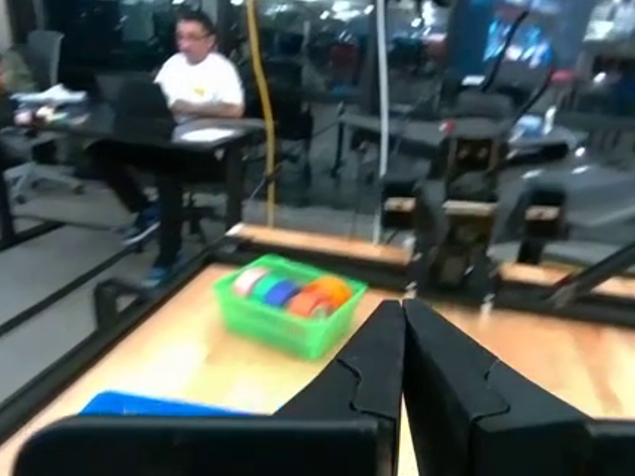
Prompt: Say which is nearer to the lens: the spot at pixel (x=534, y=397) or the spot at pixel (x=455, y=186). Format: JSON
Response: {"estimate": "spot at pixel (x=534, y=397)"}

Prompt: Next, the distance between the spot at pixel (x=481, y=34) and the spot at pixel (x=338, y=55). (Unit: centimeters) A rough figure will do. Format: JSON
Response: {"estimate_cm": 248}

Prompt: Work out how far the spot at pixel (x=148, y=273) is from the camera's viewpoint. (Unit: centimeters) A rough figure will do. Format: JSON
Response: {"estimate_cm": 247}

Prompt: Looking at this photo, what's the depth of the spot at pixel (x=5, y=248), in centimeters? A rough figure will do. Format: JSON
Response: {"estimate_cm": 263}

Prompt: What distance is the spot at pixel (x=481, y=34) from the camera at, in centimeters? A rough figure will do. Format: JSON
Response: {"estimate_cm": 109}

